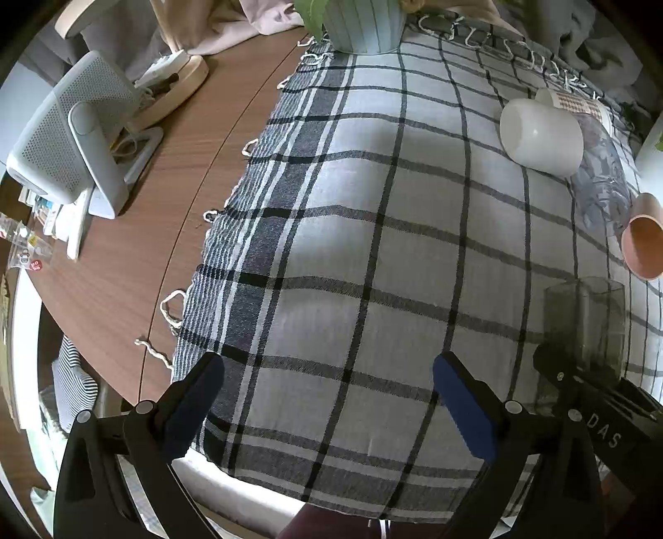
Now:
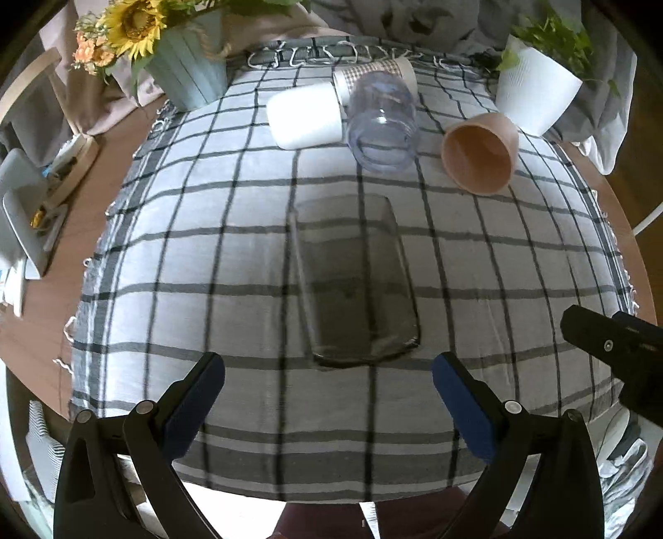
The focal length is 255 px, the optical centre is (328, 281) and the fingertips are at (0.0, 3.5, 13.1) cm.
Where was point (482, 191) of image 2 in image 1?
[638, 273]
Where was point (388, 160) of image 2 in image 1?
[595, 219]
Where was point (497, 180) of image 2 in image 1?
[648, 269]
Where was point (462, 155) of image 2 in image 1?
[630, 237]
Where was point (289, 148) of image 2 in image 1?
[521, 162]
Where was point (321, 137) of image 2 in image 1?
[555, 169]
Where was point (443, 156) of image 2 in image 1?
[624, 234]
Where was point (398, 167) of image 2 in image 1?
[595, 226]
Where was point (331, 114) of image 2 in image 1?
[576, 155]
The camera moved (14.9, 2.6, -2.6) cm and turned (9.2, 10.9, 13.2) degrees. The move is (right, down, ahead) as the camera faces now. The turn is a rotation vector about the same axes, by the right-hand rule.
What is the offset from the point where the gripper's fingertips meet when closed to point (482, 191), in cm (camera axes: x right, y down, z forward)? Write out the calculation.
In image 1: (638, 273)
Lens distortion: too large to triangulate
Depth ≈ 20.5 cm
Right of the camera ≈ 15.0 cm
Down from the camera ≈ -8.7 cm
Offset = (right, down, depth) - fingertips = (15.0, -8.7, 20.5) - (0.0, 3.5, 13.1) = (15.0, -12.2, 7.4) cm
If I closed now, would that point be between the fingertips? no
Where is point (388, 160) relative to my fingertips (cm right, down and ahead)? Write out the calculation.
In image 1: (595, 219)
Lens distortion: too large to triangulate
Depth ≈ 20.8 cm
Right of the camera ≈ 5.4 cm
Down from the camera ≈ -10.9 cm
Offset = (right, down, depth) - fingertips = (5.4, -10.9, 20.8) - (0.0, 3.5, 13.1) = (5.4, -14.4, 7.7) cm
If I closed now, would that point be between the fingertips? no
